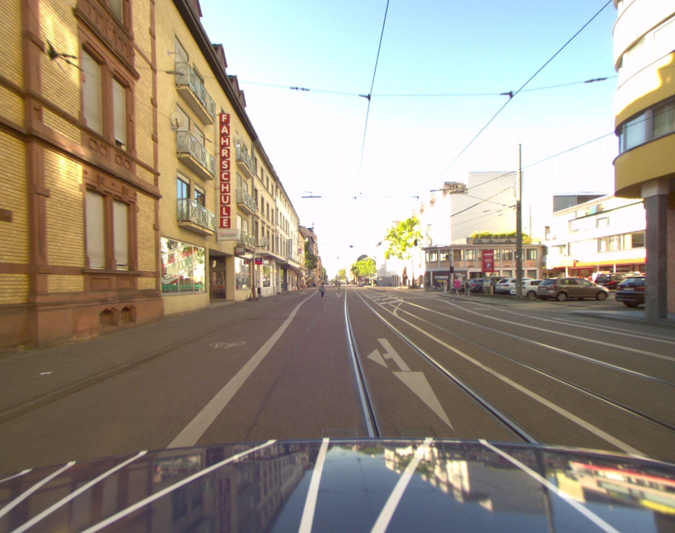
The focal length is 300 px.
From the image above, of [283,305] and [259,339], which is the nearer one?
[259,339]

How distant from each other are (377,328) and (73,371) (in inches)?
323

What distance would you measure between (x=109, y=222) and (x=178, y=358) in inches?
187

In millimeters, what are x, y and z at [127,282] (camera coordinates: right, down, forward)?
(-6551, 498, 9178)

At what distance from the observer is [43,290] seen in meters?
6.42

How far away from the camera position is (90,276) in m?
7.63

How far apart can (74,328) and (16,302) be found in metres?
1.29

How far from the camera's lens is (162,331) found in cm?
955

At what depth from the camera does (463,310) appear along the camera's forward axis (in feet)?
54.5

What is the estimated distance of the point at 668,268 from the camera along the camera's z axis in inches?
449

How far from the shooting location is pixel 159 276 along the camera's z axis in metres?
11.0

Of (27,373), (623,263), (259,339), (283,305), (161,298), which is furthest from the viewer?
(623,263)

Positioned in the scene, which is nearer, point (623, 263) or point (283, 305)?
point (283, 305)

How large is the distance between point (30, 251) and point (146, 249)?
408 centimetres

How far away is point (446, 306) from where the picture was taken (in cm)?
1974

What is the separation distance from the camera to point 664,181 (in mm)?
11312

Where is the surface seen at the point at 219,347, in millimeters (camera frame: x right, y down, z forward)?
(-3153, 2169, 7857)

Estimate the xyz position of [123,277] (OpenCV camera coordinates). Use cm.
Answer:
(-643, 34, 885)

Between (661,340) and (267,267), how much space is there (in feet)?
92.9

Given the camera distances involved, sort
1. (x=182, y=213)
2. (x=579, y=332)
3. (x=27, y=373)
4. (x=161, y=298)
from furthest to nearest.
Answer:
(x=182, y=213)
(x=161, y=298)
(x=579, y=332)
(x=27, y=373)

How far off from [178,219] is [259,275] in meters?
15.1

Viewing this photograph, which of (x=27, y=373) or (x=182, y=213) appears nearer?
(x=27, y=373)

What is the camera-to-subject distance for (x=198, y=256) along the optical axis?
50.8 ft
